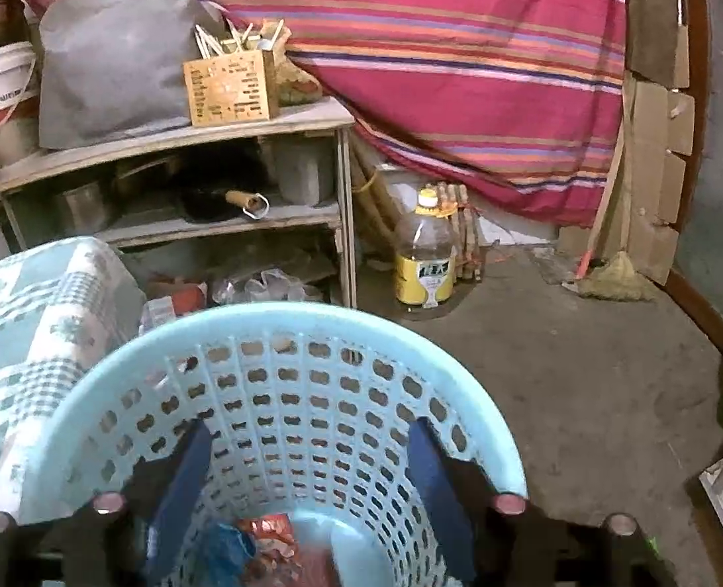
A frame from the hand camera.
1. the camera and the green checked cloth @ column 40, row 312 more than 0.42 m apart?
no
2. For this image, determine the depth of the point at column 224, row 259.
1.022 m
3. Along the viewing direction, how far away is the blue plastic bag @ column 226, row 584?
0.237 m
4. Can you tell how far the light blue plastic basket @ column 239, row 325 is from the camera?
0.265 m
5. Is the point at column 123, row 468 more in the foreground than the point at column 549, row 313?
yes
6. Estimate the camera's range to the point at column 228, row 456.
0.307 m
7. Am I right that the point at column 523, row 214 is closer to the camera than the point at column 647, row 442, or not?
no
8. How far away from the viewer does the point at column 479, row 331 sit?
1.058 m
